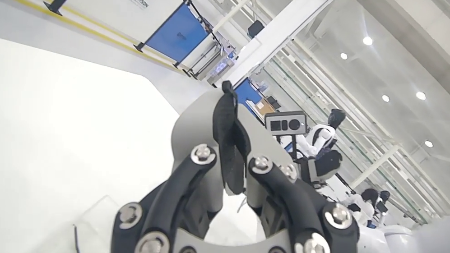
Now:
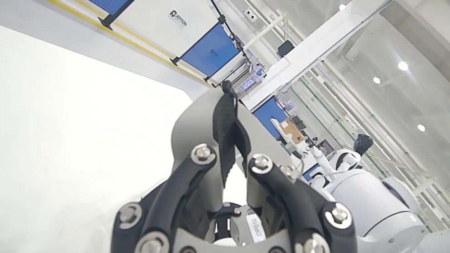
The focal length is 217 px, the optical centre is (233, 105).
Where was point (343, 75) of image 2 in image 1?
[313, 53]
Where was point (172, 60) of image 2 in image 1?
[136, 46]
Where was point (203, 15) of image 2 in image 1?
out of view
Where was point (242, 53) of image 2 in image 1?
[211, 36]
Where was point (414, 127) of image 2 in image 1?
[379, 98]
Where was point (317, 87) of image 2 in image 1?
[289, 66]
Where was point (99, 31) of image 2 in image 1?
[47, 18]
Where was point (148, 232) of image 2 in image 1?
on the gripper
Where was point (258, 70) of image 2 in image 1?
[229, 52]
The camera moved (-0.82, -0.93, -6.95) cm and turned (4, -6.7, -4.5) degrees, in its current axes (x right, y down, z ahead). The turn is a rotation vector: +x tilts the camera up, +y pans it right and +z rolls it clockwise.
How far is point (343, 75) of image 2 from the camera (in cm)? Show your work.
Match in image 1: (313, 53)
Lens distortion: small
Without the rotation = (313, 53) rotated by (-4, 6.7, 4.5) degrees = (345, 74)
Parallax in x = 345 − 343 = 2 px, too small to triangulate
Depth by eye ≈ 561.8 cm
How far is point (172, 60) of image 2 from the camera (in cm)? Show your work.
Match in image 1: (136, 46)
Lens distortion: small
Without the rotation = (136, 46) rotated by (-4, 6.7, 4.5) degrees = (170, 58)
Parallax in x = 170 − 172 = -2 px, too small to triangulate
Depth by eye ≈ 366.9 cm
